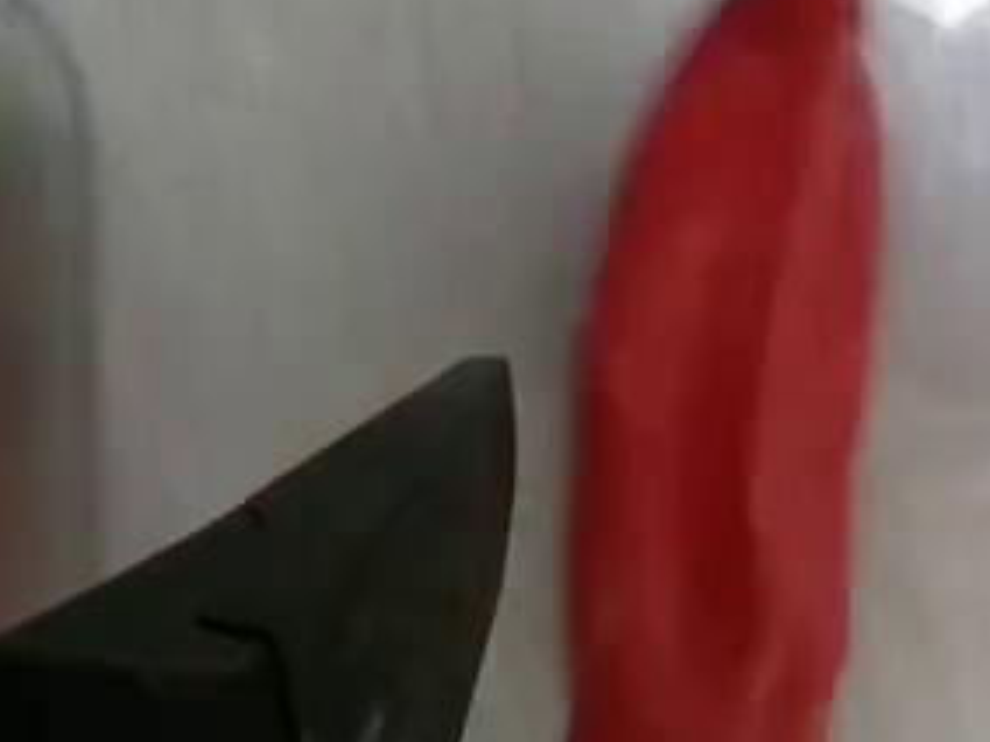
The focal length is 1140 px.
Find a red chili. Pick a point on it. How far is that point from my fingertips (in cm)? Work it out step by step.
Where the fingertips would meet: pixel (778, 408), depth ≈ 10.9 cm
Red chili: pixel (729, 316), depth ≈ 13.5 cm
Ahead = object depth - fingertip depth = 13.5 - 10.9 = 2.6 cm
Right of the fingertips ≈ -0.3 cm
Down from the fingertips ≈ -0.6 cm
Straight-line distance = √(ahead² + right² + down²) = √(2.6² + (-0.3)² + (-0.6)²) = 2.7 cm
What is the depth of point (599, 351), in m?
0.137
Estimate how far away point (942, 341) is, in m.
0.165
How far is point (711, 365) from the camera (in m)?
0.135
